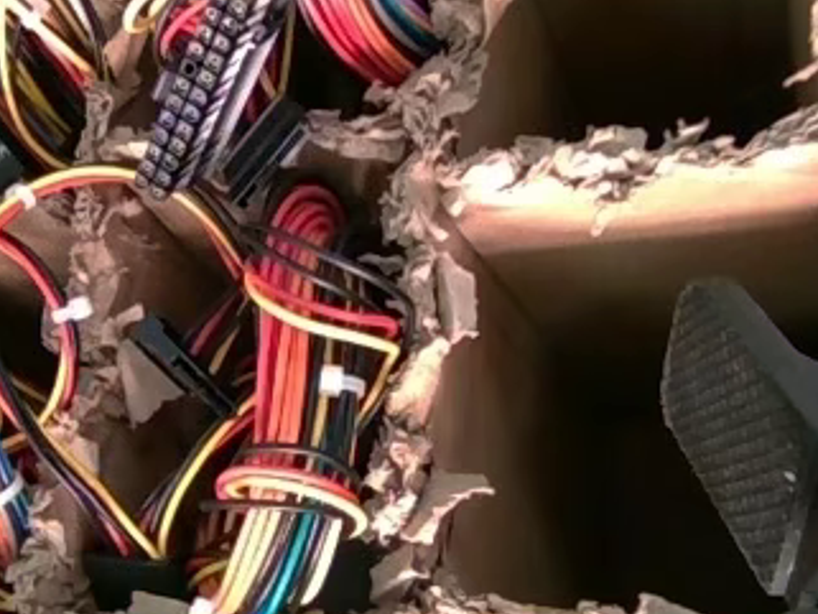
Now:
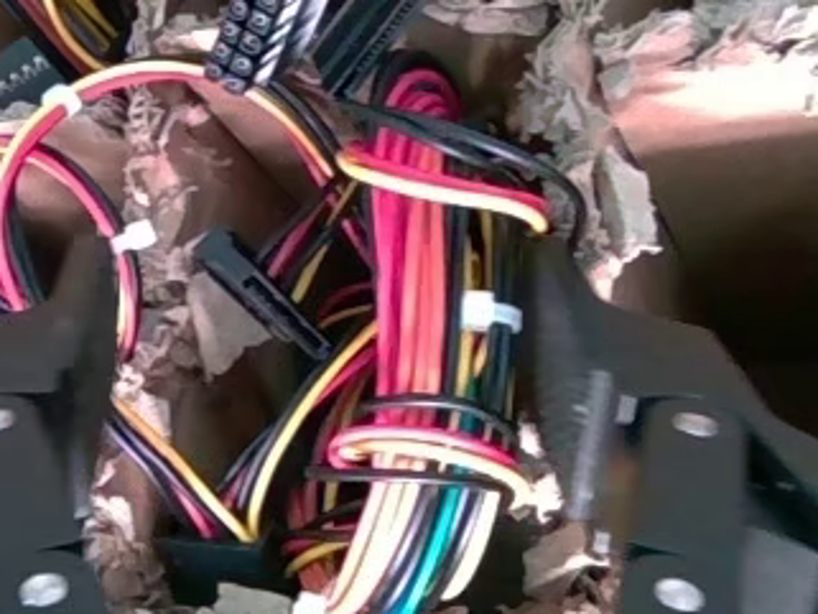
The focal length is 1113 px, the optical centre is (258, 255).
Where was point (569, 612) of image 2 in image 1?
[398, 613]
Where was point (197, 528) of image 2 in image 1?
[116, 547]
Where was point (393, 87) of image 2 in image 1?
[282, 202]
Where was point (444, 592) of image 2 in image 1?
[302, 598]
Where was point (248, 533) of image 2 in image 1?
[158, 552]
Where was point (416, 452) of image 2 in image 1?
[280, 486]
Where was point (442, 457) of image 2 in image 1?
[299, 491]
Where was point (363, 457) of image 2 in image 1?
[240, 491]
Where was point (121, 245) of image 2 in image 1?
[62, 316]
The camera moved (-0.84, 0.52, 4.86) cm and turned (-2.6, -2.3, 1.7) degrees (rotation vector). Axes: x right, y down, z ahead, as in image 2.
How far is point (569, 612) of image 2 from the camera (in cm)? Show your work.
In image 1: (398, 613)
Lens distortion: small
Corrected for the turn = (398, 613) rotated by (2.6, 2.3, -1.7) degrees = (451, 555)
Shift in x = 451 - 569 = -118 px
Pixels from centre = 451 - 258 = 193 px
Depth = (focal length * move right - pixels from centre * move ahead) / shift = (1113 * (-0.84) - 193 * 4.86) / (-118) = (-934.92 - 937.98) / (-118) = -1872.9 / (-118) = 15.9 cm
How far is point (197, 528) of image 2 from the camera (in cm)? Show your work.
In image 1: (116, 547)
Lens distortion: small
Corrected for the turn = (116, 547) rotated by (2.6, 2.3, -1.7) degrees = (170, 496)
Shift in y = 496 - 528 = -32 px
Pixels from centre = 496 - 255 = 241 px
Depth = (focal length * move down - pixels from centre * move ahead) / shift = (1113 * 0.52 - 241 * 4.86) / (-32) = (578.76 - 1171.26) / (-32) = -592.5 / (-32) = 18.5 cm
